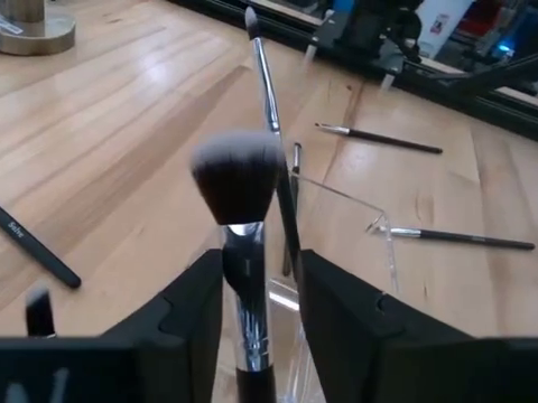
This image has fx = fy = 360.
How far apart sideways are the gripper tips and the fluffy-headed makeup brush at (239, 213), and in what direction? Reply in plain English.
0.7 centimetres left or so.
In this camera frame, is the fluffy-headed makeup brush at (239, 213) above or below where the gripper is pointing, i.e. should it move up or down? Reply in plain English.
Nudge it up.
How far is the fluffy-headed makeup brush at (239, 213) from me, looking through this camera? Reply in plain English.
Looks like 9.5 centimetres.
